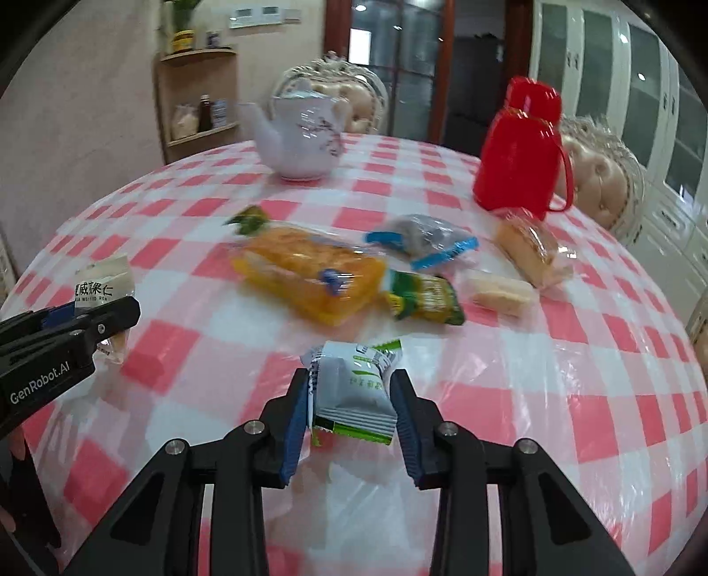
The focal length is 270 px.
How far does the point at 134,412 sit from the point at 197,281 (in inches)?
5.00

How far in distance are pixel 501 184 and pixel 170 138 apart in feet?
3.51

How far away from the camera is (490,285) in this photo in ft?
0.68

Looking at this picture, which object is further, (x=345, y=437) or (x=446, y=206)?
(x=446, y=206)

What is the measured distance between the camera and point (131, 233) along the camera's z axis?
0.28 metres

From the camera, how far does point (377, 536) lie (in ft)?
0.30

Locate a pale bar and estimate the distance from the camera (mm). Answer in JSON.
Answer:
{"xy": [500, 293], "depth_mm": 198}

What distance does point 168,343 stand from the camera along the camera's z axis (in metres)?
0.16

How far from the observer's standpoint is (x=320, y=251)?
17.8cm

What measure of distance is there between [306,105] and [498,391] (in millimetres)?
410

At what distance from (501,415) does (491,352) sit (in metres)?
0.05

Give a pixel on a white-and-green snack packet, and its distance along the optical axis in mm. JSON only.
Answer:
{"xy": [354, 395], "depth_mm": 101}

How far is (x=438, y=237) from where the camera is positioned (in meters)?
0.22

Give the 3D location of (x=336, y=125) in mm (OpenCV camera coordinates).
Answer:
(-23, -274, 350)

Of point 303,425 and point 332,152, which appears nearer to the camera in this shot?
point 303,425

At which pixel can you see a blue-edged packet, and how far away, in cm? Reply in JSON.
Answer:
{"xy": [425, 242], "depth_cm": 22.5}

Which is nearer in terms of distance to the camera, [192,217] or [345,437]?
[345,437]

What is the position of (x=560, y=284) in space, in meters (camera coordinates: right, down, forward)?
(0.240, -0.024, 0.242)

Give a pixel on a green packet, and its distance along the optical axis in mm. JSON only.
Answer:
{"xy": [425, 301], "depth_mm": 180}

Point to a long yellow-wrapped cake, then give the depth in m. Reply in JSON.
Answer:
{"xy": [310, 275], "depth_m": 0.164}

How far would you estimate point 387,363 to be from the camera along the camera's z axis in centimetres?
11.9

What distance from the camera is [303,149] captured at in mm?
338

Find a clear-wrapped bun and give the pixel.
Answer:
[531,253]
